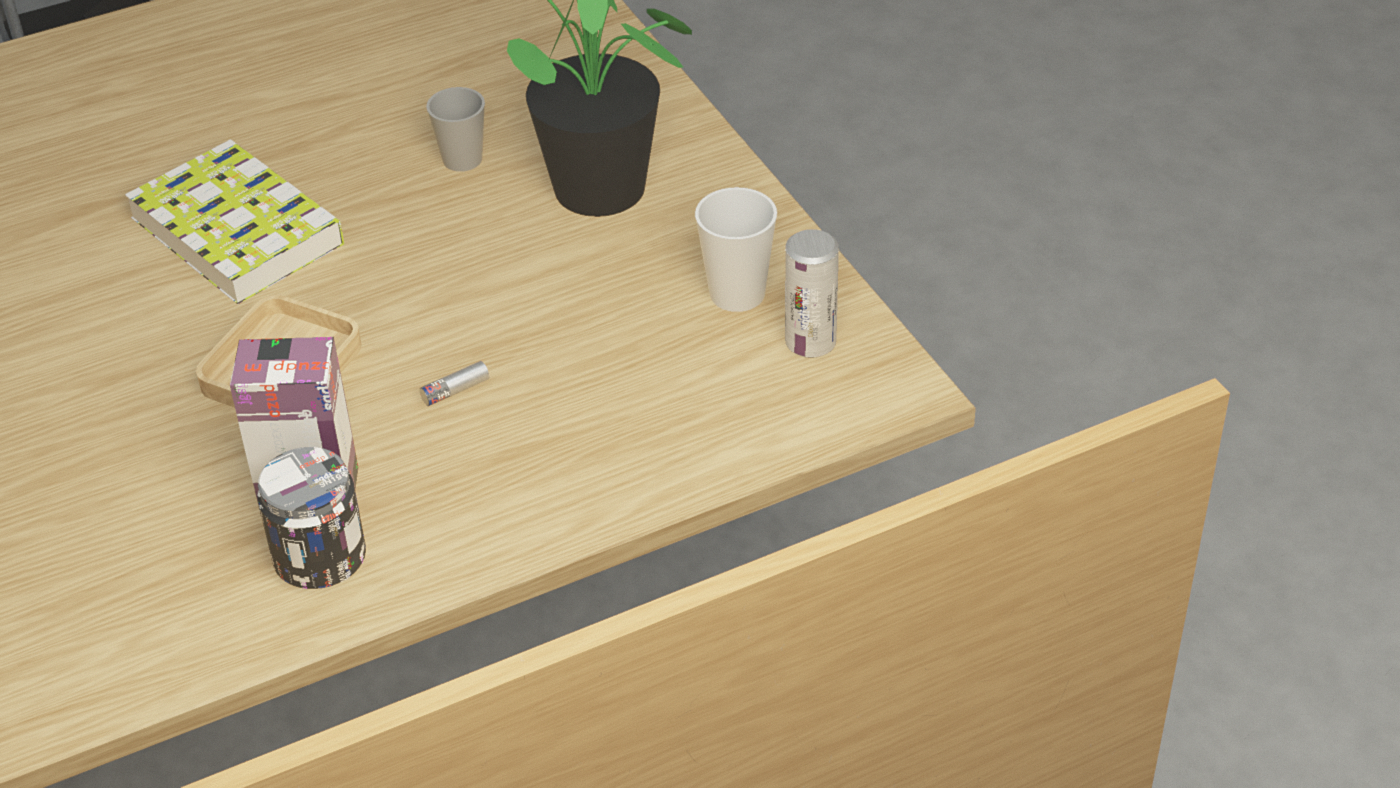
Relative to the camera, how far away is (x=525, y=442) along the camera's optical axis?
217.5cm

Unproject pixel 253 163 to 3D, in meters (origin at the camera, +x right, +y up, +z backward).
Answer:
(-0.501, 0.259, -2.459)

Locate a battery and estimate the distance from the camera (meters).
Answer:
(454,383), 2.213 meters

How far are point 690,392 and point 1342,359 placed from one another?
55.22 inches

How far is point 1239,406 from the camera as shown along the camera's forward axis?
3.176m

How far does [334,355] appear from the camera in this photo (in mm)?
2035

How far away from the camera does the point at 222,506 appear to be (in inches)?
83.54

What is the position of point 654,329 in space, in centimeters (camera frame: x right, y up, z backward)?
(-4.8, 6.7, -229.2)

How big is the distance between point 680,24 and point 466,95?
29.2 cm

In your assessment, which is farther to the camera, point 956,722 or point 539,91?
point 539,91

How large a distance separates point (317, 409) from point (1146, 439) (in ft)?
2.474

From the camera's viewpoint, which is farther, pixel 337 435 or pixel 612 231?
pixel 612 231

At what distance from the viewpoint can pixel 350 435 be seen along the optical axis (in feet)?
6.930

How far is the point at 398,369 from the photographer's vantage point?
2257 mm

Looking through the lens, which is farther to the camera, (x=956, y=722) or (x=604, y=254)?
(x=604, y=254)

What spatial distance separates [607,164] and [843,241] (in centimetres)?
115.1

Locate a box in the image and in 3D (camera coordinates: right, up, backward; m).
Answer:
[290,400], at (-0.375, -0.006, -2.004)

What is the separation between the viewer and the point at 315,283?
235.8cm

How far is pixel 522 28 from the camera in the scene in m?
2.697
